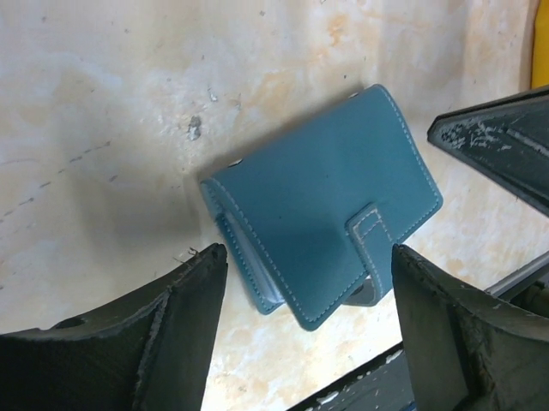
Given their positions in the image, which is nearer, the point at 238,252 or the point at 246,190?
the point at 246,190

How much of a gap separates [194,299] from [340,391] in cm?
17.2

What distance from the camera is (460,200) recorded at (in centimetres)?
27.2

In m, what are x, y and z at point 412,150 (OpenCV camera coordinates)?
(0.070, -0.028, 0.184)

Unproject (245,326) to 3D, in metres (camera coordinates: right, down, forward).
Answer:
(-0.014, 0.060, 0.185)

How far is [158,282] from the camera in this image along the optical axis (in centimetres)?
10.8

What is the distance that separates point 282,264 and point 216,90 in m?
0.074

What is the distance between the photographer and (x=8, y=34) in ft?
0.369

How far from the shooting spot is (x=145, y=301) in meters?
0.092

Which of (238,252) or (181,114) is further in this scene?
(238,252)

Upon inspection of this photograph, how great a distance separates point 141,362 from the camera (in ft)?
0.257

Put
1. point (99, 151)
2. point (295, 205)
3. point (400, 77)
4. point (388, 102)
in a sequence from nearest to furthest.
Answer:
point (99, 151), point (295, 205), point (388, 102), point (400, 77)

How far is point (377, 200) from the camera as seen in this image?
17.1 cm

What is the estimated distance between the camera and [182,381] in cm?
10.3

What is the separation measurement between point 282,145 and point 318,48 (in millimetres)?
54

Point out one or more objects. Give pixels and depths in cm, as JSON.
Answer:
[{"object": "teal-blue stitched folding card holder", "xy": [324, 223], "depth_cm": 15.7}]

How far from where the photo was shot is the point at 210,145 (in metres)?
0.153

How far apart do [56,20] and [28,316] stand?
9.6 centimetres
